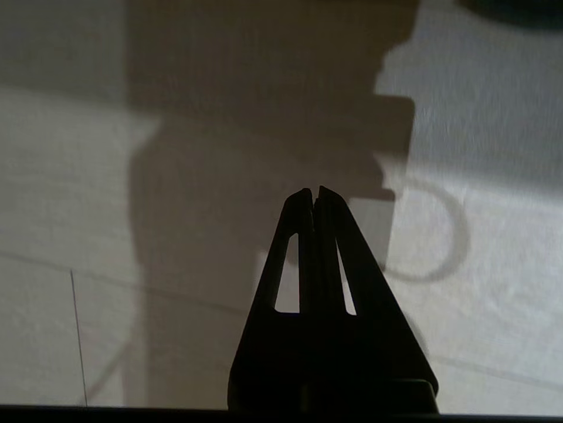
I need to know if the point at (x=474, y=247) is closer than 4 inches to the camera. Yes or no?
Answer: No.
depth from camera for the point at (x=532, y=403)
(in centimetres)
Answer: ~24.3 centimetres.
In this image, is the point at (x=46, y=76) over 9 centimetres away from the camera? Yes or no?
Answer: Yes.
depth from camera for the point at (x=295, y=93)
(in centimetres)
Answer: ~19.3 centimetres.
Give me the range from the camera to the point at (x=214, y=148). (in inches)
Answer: ~8.4 inches.
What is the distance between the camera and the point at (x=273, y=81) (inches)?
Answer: ~7.6 inches.
